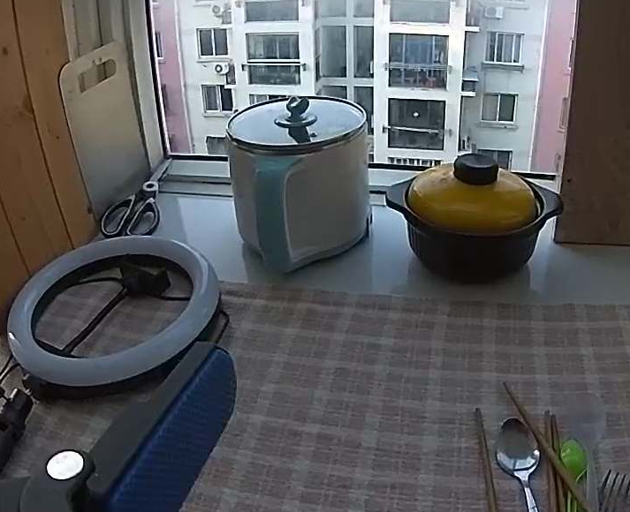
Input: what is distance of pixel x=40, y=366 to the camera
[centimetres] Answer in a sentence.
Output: Pixel x=40, y=366 appears at a camera distance of 48 cm.
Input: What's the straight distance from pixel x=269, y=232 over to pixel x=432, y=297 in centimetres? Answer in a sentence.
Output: Pixel x=432, y=297 lies at a distance from pixel x=269, y=232 of about 19 cm.
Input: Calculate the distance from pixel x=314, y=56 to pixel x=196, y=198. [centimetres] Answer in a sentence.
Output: Pixel x=314, y=56 and pixel x=196, y=198 sit about 27 cm from each other.
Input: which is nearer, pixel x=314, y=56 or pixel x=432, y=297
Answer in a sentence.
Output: Of pixel x=314, y=56 and pixel x=432, y=297, the camera is closer to pixel x=432, y=297.
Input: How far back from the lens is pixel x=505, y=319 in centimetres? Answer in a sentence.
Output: The depth of pixel x=505, y=319 is 53 cm.
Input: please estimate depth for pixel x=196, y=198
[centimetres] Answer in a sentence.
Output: The range from the camera to pixel x=196, y=198 is 81 cm.
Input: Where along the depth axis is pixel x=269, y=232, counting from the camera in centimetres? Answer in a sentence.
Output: Pixel x=269, y=232 has a depth from the camera of 57 cm.
